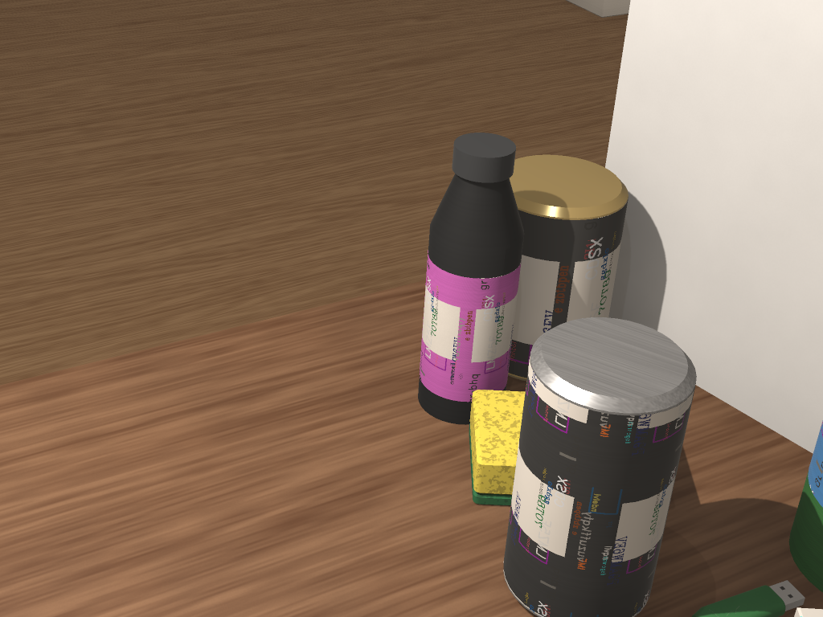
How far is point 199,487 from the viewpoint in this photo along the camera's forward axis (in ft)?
1.90

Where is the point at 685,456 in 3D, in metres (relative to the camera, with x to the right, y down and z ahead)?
(0.142, 0.077, 0.621)

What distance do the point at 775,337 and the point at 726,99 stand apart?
0.13m

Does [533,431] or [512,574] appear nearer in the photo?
[533,431]

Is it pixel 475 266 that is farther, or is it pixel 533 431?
pixel 475 266

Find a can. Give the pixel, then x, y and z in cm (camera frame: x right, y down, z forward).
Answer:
(595, 467), at (7.1, 6.1, 46.3)

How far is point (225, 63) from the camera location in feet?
9.92

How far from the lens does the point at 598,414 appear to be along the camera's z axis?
451 millimetres

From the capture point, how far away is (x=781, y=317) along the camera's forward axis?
61.8 centimetres

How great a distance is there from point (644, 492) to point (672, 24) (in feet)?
0.87

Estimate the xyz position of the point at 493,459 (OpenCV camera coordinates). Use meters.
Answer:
(0.039, 0.072, 0.567)

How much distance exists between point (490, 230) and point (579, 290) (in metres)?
0.08

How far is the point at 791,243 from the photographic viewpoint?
60.0cm

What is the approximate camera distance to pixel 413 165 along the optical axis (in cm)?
256.2

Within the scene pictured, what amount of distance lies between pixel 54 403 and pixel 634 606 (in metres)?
0.32

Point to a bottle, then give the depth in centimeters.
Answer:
(471, 279), 58.8 centimeters

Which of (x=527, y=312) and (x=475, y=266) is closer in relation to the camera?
(x=475, y=266)

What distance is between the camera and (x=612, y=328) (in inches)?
19.40

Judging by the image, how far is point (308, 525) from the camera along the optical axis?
1.839 ft
